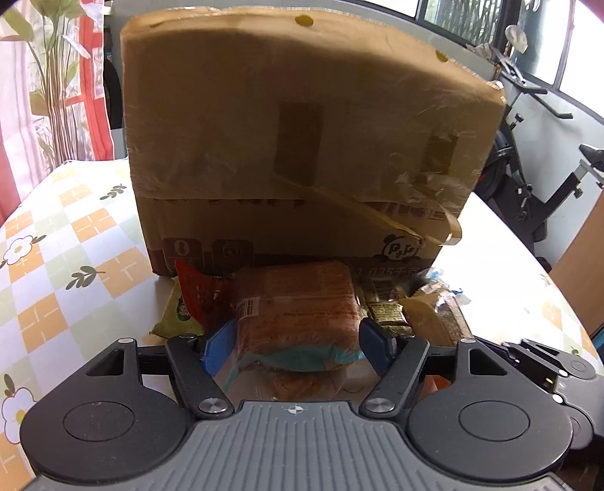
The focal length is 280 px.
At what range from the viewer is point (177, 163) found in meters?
0.173

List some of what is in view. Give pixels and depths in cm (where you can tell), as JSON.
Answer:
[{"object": "red packet", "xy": [196, 298], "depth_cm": 19.2}, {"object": "green packet", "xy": [175, 314], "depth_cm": 21.0}, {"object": "taped box", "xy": [302, 144], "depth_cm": 17.5}, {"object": "clear-wrapped brown bread pack", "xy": [298, 309]}]

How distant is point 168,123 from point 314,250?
156 millimetres

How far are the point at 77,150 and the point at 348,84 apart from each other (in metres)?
0.668

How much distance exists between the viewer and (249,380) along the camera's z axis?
0.194 m

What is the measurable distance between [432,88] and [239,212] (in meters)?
0.167

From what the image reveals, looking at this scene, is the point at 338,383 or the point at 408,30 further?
the point at 408,30

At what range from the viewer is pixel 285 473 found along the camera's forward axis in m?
0.041

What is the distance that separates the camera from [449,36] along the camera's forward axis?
115.6cm

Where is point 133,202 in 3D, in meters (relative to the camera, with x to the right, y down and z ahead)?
(-0.223, -0.073, 0.336)

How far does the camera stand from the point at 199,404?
0.060 meters

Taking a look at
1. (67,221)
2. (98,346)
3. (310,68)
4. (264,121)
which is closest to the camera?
(310,68)

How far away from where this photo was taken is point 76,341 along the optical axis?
18.3 centimetres

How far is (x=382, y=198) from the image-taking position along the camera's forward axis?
0.689 ft

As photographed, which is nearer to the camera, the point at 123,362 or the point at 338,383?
the point at 123,362

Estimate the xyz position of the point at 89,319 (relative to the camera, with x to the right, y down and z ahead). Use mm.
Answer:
(-188, 57, 201)

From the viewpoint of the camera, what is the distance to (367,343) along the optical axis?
0.122m

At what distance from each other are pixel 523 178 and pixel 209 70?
1.390 metres
